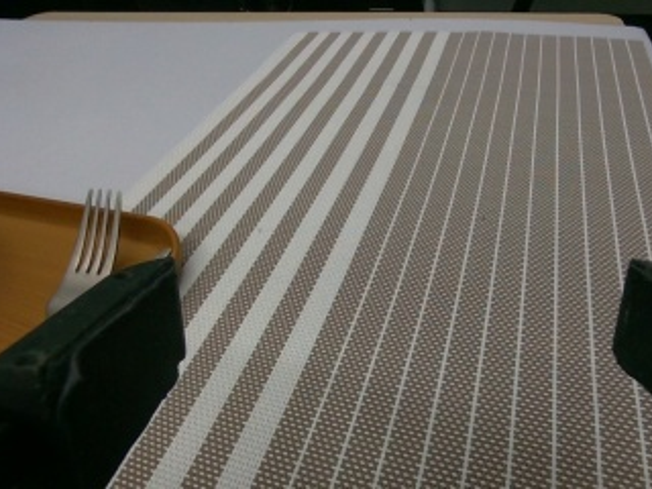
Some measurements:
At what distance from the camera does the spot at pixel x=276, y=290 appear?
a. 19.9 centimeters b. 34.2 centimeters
a. 19.9 centimeters
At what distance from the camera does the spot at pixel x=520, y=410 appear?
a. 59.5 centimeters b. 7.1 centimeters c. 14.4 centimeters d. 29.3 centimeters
c. 14.4 centimeters
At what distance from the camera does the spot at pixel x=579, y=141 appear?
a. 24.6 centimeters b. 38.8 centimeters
a. 24.6 centimeters
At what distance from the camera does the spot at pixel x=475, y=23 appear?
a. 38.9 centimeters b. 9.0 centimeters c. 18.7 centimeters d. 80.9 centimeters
a. 38.9 centimeters
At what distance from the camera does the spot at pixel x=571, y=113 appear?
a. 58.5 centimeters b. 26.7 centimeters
b. 26.7 centimeters
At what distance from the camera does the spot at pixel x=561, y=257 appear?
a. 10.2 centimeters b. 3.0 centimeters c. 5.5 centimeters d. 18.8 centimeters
d. 18.8 centimeters
